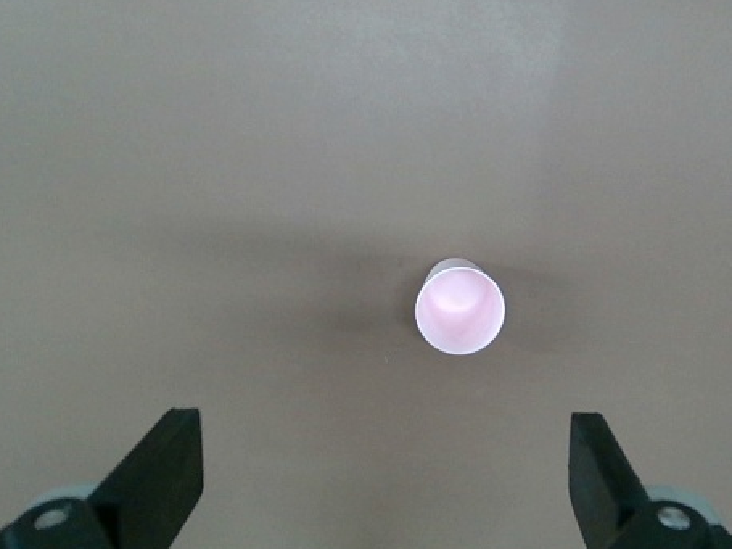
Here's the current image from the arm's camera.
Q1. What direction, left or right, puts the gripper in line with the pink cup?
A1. right

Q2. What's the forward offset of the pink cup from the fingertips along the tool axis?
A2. about 43.9 cm

